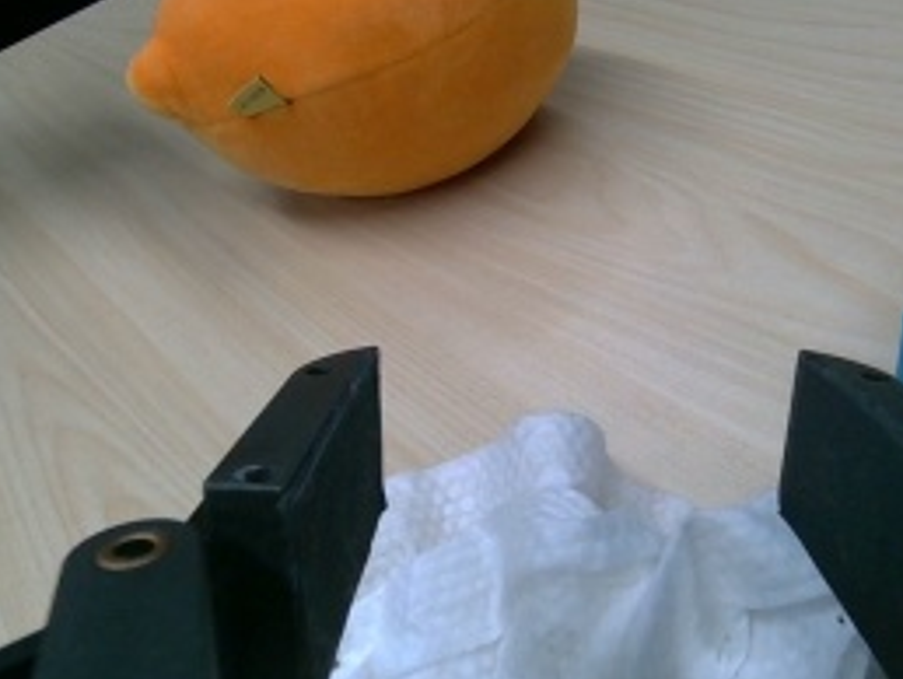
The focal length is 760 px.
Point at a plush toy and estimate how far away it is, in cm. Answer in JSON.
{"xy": [355, 57], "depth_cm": 21.8}
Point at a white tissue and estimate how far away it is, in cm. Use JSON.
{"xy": [596, 624], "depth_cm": 12.3}
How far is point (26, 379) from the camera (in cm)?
25.8
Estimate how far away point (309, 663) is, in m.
0.072
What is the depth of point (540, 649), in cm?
12.6
